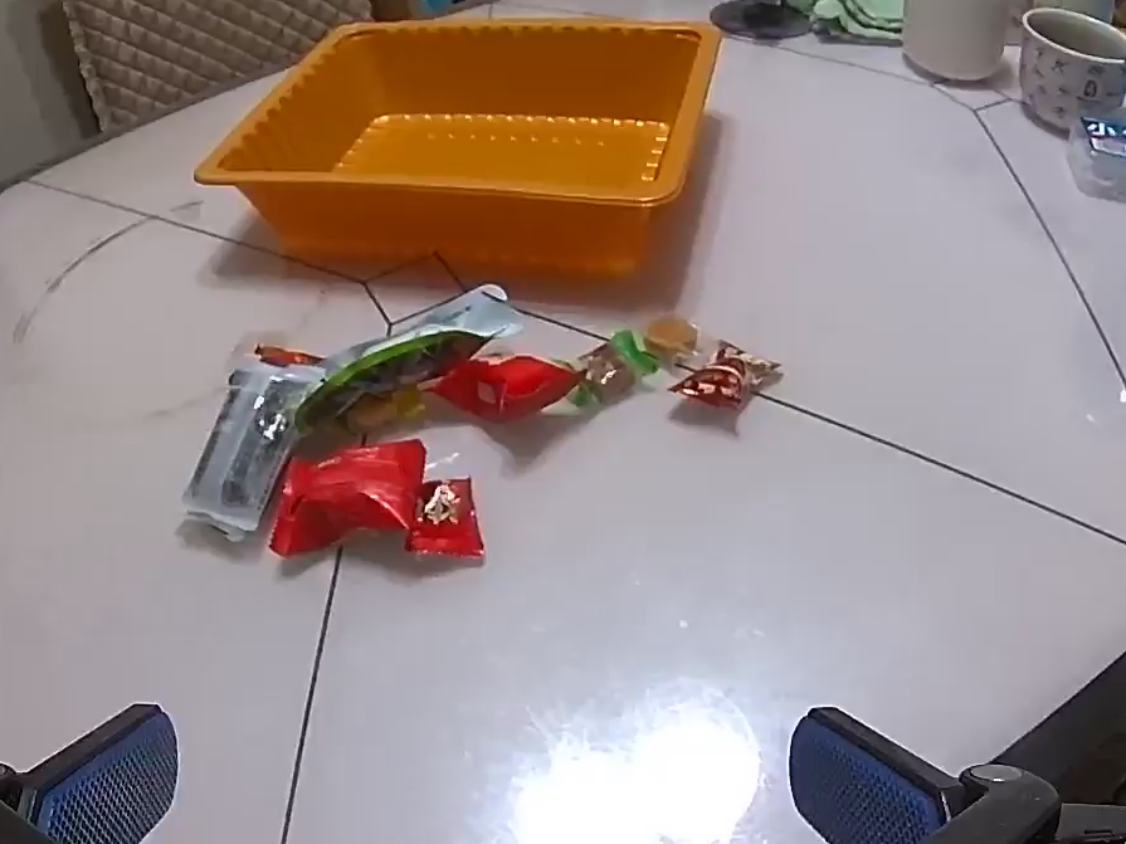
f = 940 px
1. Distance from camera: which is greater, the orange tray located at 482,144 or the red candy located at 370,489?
The orange tray.
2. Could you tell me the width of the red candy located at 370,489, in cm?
Around 3.2 centimeters.
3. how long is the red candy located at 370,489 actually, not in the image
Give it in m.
Around 0.063 meters.
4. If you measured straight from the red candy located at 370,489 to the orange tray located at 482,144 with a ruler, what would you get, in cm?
Around 32.2 centimeters.
